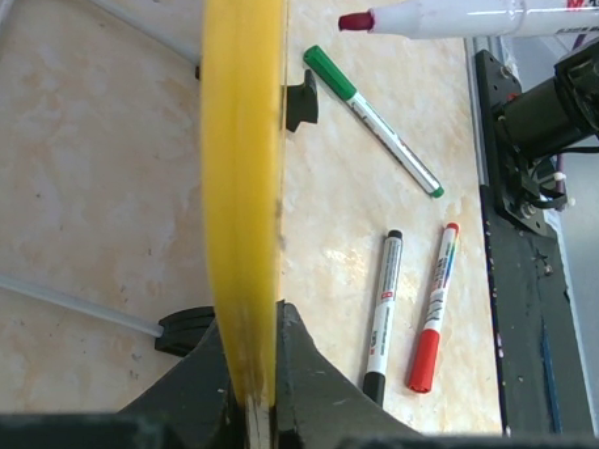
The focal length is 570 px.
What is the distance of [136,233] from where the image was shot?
0.237m

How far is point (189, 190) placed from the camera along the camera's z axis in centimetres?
26.5

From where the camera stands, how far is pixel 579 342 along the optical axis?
1.619ft

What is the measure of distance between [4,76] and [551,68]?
2.276 ft

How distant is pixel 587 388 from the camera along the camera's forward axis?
471mm

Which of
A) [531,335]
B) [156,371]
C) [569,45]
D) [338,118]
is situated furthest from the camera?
[569,45]

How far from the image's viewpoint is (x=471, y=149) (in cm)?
50.0

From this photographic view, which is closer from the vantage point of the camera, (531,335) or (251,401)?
(251,401)

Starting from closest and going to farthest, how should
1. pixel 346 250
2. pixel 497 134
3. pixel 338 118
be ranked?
pixel 346 250
pixel 338 118
pixel 497 134

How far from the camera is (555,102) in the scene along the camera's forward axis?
49.6 cm

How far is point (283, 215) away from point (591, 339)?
35.2 centimetres

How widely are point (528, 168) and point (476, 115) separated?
6.7cm

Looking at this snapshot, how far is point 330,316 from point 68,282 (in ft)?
0.470

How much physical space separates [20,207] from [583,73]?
1.432ft

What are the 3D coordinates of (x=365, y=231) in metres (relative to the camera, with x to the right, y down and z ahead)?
(0.039, 0.004, 0.352)

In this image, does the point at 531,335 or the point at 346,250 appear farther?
the point at 531,335

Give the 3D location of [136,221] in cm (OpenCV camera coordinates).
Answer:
(-7.0, -0.1, 23.9)

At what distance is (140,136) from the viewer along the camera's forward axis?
258 millimetres

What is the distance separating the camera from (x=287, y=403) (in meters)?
0.088

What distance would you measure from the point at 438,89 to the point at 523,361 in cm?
23.5

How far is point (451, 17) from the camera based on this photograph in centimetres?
11.4

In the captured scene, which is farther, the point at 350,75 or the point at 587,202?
the point at 587,202

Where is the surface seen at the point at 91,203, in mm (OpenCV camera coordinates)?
(-86, -9, 227)
